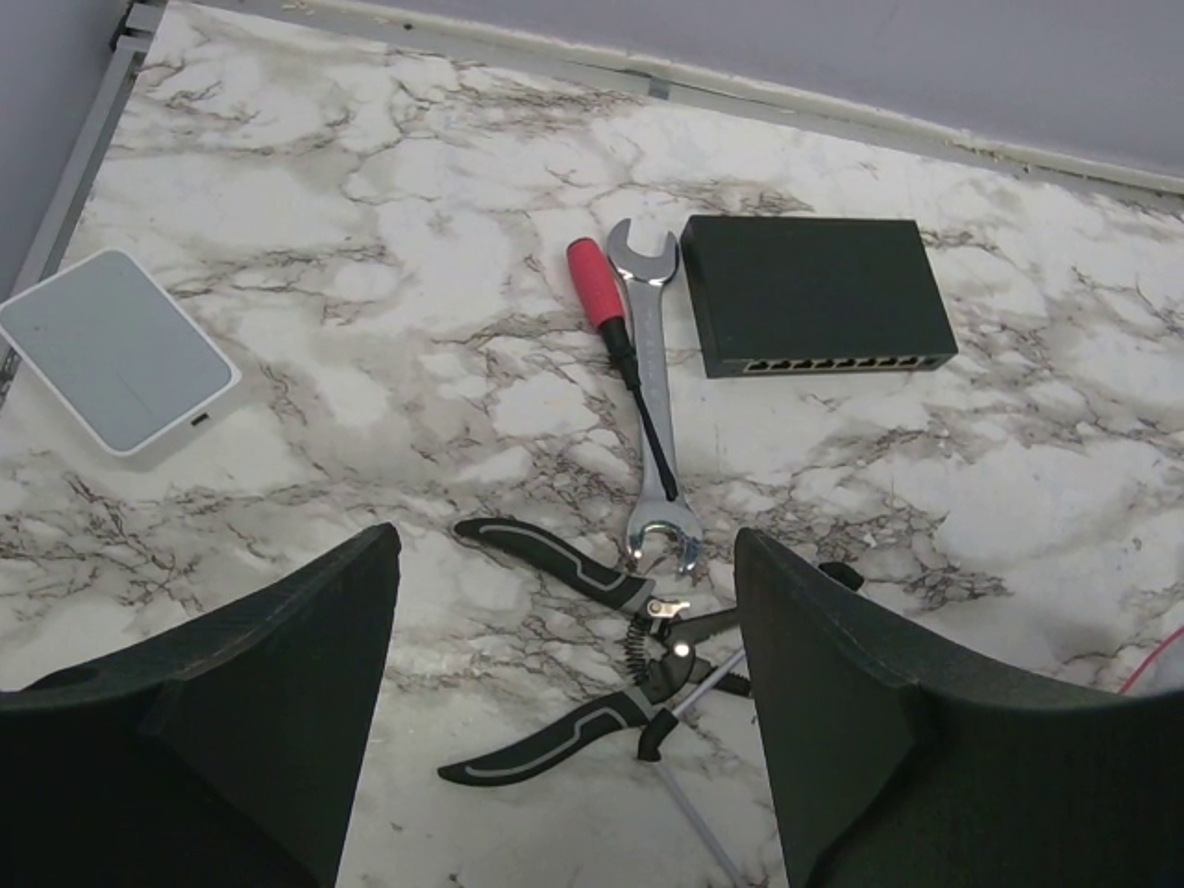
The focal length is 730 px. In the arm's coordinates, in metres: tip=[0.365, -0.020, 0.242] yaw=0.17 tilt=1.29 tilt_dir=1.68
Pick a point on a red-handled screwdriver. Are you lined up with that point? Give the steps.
Red-handled screwdriver: pixel (589, 269)
Spot straight below the gripper: (495, 673)
Offset right in the image ≈ 0.042 m
Offset up in the image ≈ 0.228 m
Image right, in the arm's axes = (cos(yaw), sin(yaw)) = (cos(0.17), sin(0.17)) = (0.986, 0.169)
Image up, in the arm's axes = (-sin(yaw), cos(yaw)) = (-0.169, 0.986)
Move = offset right × image right + offset up × image up = 0.042 × (0.986, 0.169) + 0.228 × (-0.169, 0.986) = (0.003, 0.232) m
New position = tip + move = (0.365, -0.020) + (0.003, 0.232) = (0.368, 0.212) m
Length of the move = √(0.003² + 0.232²) = 0.232 m
Lined up (within 0.02 m)? 0.232 ≥ 0.02, so no
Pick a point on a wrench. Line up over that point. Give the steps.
Wrench: pixel (642, 272)
Spot straight below the gripper: (495, 673)
Offset right in the image ≈ 0.077 m
Offset up in the image ≈ 0.235 m
Image right, in the arm's axes = (cos(yaw), sin(yaw)) = (cos(0.17), sin(0.17)) = (0.986, 0.169)
Image up, in the arm's axes = (-sin(yaw), cos(yaw)) = (-0.169, 0.986)
Move = offset right × image right + offset up × image up = 0.077 × (0.986, 0.169) + 0.235 × (-0.169, 0.986) = (0.036, 0.245) m
New position = tip + move = (0.365, -0.020) + (0.036, 0.245) = (0.401, 0.225) m
Length of the move = √(0.036² + 0.245²) = 0.248 m
Lined up before the move (within 0.02 m)? 0.248 ≥ 0.02, so no
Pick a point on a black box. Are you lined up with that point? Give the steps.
Black box: pixel (790, 295)
Spot straight below the gripper: (495, 673)
Offset right in the image ≈ 0.163 m
Offset up in the image ≈ 0.219 m
Image right, in the arm's axes = (cos(yaw), sin(yaw)) = (cos(0.17), sin(0.17)) = (0.986, 0.169)
Image up, in the arm's axes = (-sin(yaw), cos(yaw)) = (-0.169, 0.986)
Move = offset right × image right + offset up × image up = 0.163 × (0.986, 0.169) + 0.219 × (-0.169, 0.986) = (0.124, 0.243) m
New position = tip + move = (0.365, -0.020) + (0.124, 0.243) = (0.489, 0.223) m
Length of the move = √(0.124² + 0.243²) = 0.273 m
Lined up (within 0.02 m)? 0.273 ≥ 0.02, so no
